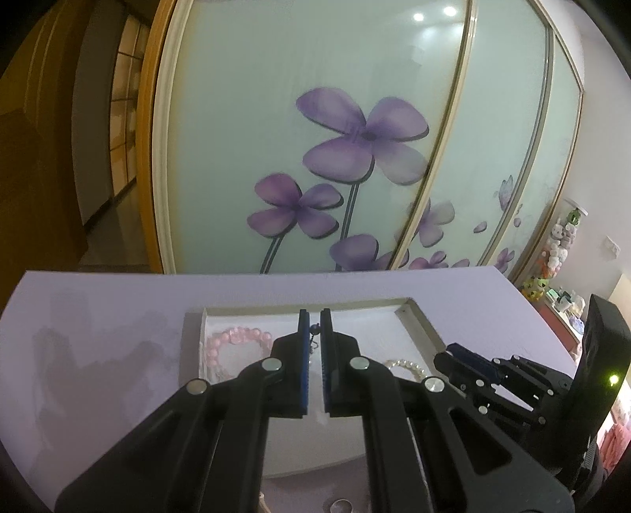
**Question:** Point (231,97) and point (239,395): which one is nearer to the camera? Format: JSON
**Answer:** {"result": "point (239,395)"}

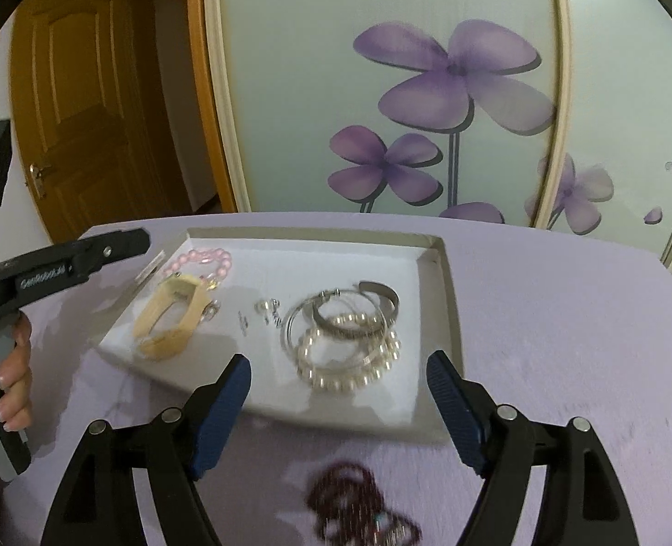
**Question:** Point (247,94) and point (278,402): which one is nearer to the camera? Format: JSON
**Answer:** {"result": "point (278,402)"}

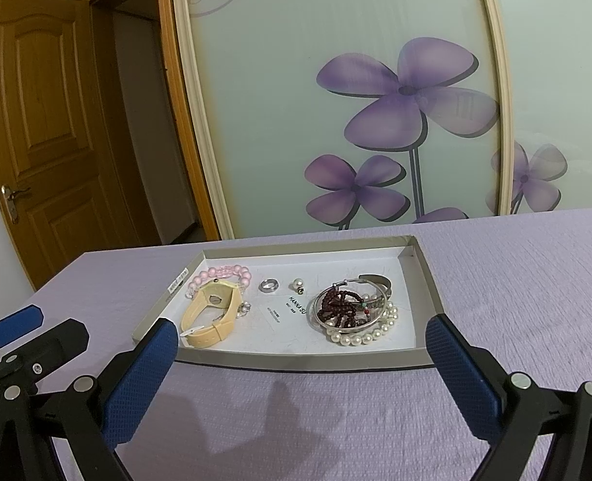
**Question:** Point (329,283) and point (193,74): which one is nearer to the camera? Format: JSON
**Answer:** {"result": "point (329,283)"}

